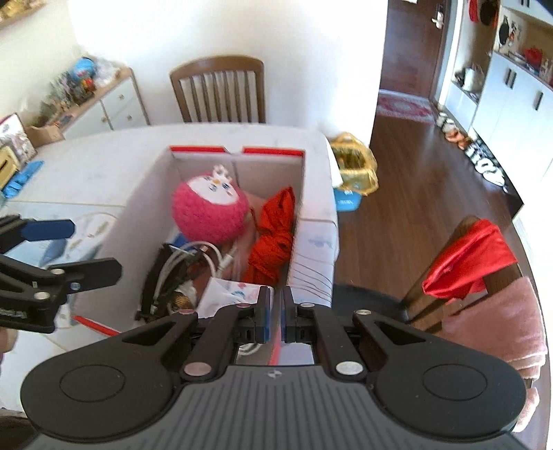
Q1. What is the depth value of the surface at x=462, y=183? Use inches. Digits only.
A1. 58.6

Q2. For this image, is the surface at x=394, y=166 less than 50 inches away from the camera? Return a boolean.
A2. false

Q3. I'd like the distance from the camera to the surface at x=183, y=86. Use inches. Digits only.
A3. 41.1

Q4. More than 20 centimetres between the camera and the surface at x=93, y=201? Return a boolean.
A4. true

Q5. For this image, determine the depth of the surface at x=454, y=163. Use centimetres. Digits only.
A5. 162.8

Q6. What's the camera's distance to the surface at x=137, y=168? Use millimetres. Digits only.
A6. 511

